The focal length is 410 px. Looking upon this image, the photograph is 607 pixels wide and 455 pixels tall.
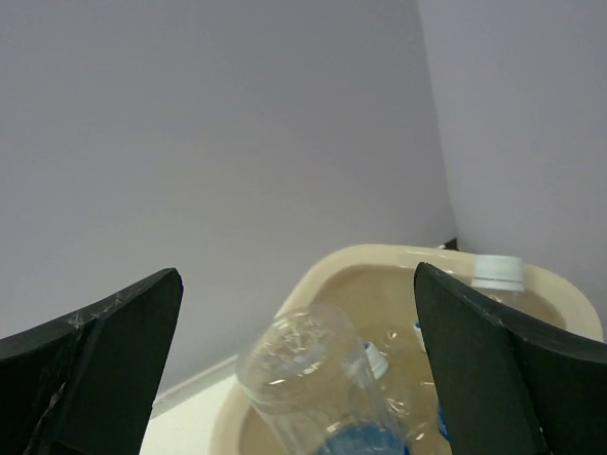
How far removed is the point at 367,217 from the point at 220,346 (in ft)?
1.00

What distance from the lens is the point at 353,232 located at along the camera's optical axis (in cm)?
59.1

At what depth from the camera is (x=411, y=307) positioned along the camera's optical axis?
339 mm

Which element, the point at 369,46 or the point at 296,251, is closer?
the point at 369,46

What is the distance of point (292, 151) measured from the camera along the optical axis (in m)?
0.50

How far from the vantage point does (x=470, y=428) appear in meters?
0.10

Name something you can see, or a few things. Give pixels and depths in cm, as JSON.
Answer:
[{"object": "white-capped bottle", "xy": [496, 272], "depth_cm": 27.9}]

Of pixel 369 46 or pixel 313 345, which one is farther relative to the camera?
pixel 369 46

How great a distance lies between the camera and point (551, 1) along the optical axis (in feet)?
0.94

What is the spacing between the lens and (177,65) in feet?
1.36

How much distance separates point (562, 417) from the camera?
62 mm

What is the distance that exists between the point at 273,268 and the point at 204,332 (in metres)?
0.15

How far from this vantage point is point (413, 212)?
1.967 ft

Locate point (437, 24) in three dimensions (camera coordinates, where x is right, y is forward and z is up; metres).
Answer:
(0.145, 0.431, 0.220)

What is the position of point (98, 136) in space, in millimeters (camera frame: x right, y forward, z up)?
(-218, 431, 97)

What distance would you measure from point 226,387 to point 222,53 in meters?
0.47

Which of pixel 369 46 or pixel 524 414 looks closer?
pixel 524 414

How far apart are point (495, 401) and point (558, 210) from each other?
37.2 cm
